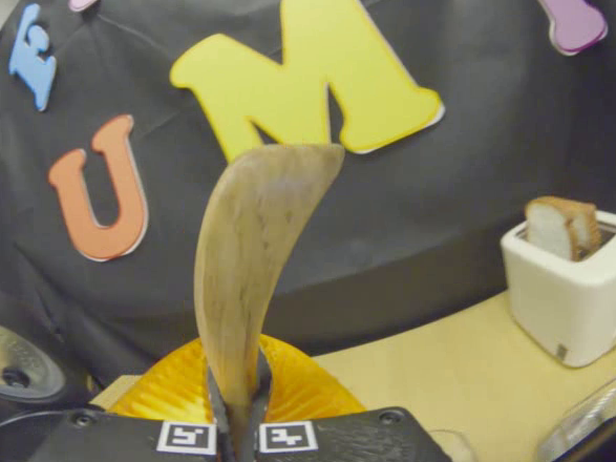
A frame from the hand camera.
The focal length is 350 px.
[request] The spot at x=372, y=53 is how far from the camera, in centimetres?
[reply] ~41.6 centimetres
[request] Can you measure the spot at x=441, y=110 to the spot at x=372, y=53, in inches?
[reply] ~5.1 inches
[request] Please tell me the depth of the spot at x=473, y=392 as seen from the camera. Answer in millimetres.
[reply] ~350 millimetres
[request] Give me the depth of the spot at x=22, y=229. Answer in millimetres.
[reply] ~706 millimetres
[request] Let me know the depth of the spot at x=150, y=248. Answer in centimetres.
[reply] ~60.6 centimetres
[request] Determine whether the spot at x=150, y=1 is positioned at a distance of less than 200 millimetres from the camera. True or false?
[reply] False
